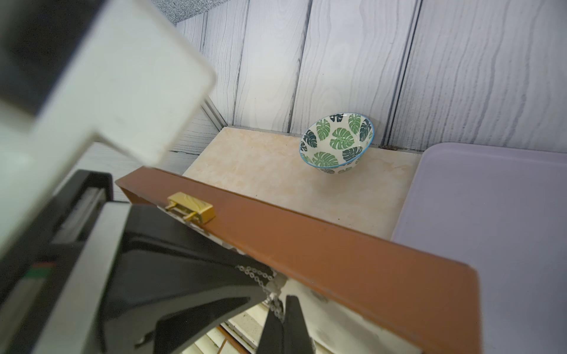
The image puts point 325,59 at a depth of 32 cm.
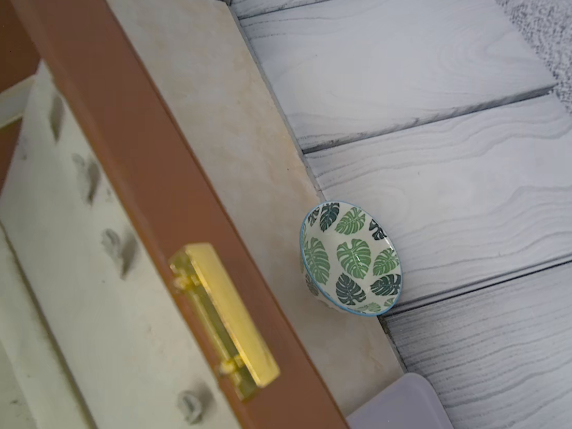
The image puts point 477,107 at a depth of 32 cm.
